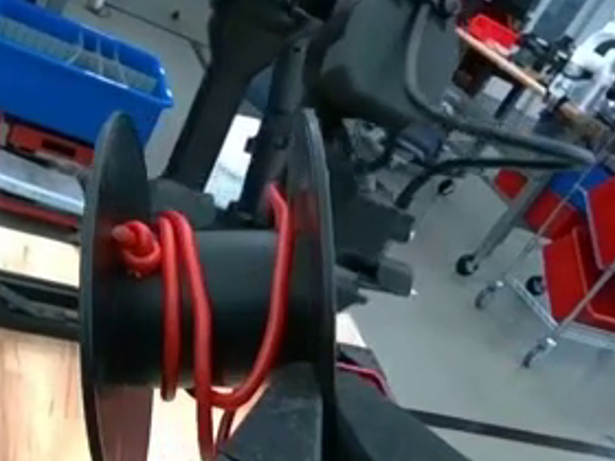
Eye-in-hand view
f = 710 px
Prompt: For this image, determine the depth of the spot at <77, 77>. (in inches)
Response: 79.2 inches

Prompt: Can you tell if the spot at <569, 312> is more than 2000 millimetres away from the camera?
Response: yes

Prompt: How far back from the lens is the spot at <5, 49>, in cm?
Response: 191.5 centimetres

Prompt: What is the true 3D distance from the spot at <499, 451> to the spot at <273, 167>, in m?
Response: 2.404 metres

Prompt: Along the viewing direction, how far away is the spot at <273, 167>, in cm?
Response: 41.7 centimetres

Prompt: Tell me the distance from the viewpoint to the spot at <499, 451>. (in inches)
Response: 100.7 inches

